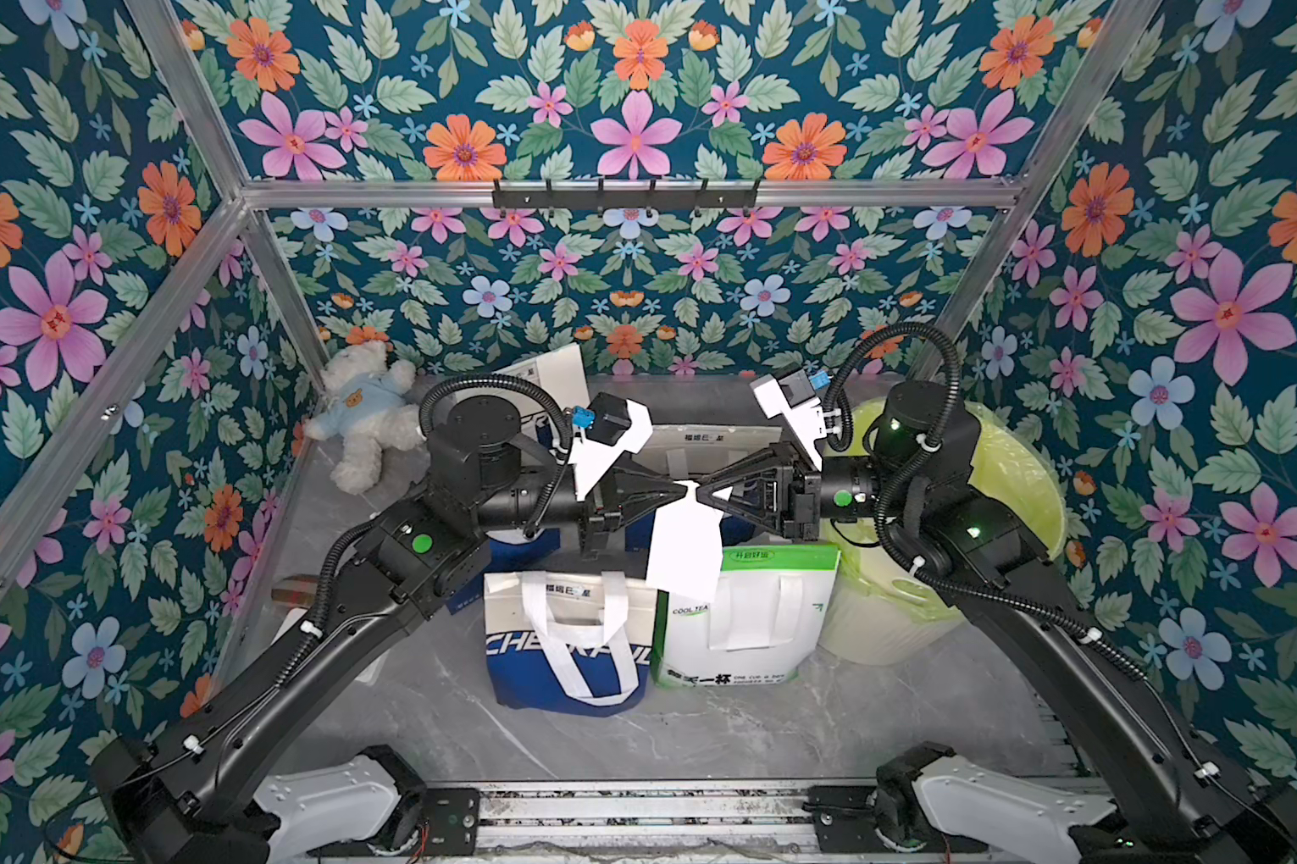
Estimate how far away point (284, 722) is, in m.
0.42
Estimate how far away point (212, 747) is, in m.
0.40
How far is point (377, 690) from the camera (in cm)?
86.1
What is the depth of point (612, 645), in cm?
69.4
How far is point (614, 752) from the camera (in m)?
0.81
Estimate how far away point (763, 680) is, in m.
0.81
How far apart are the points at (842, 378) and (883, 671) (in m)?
0.54
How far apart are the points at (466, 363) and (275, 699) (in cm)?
88.1
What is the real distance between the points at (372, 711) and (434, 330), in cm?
66.6
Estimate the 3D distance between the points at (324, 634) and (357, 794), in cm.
25.1
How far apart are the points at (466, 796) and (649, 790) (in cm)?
22.9
